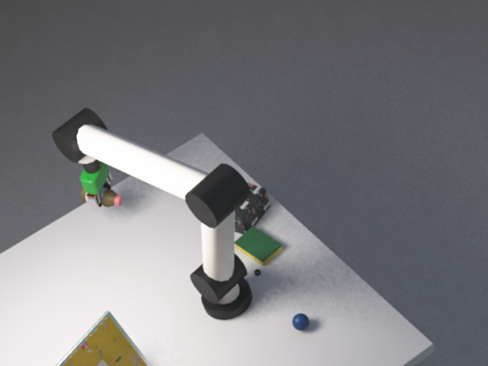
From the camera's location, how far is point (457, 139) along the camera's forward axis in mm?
3811

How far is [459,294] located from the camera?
3278mm

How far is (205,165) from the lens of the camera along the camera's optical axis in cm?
288.2

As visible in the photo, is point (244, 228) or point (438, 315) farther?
point (438, 315)

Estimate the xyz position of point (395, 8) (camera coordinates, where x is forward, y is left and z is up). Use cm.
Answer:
(452.6, -71.0, 82.1)

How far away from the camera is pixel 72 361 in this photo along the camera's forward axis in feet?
7.315

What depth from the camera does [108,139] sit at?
234.3 cm

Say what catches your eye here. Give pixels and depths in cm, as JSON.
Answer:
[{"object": "sponge", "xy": [258, 245], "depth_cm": 256.9}]

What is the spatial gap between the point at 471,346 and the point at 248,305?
1014mm

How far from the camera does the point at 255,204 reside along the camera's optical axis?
2.631 m

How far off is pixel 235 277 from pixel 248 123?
1.844 metres

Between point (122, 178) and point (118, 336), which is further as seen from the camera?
point (122, 178)

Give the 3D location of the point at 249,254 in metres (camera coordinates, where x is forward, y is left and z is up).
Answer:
(2.565, -0.015, -0.189)

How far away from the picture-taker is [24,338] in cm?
255.1

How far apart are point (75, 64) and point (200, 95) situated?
2.537 feet

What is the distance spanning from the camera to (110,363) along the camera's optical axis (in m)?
2.296

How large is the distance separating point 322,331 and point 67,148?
0.785 m

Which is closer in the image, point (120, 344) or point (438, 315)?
point (120, 344)
